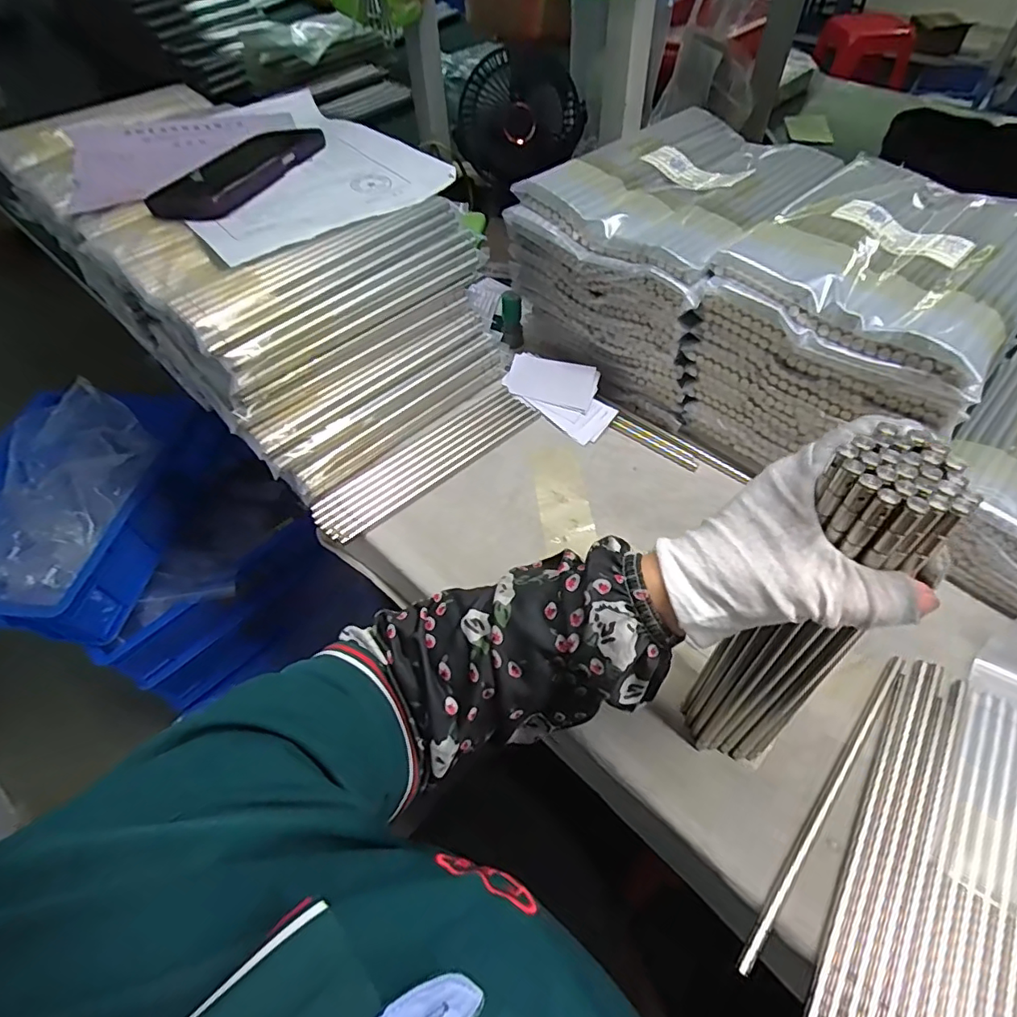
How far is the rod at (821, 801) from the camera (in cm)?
33.9
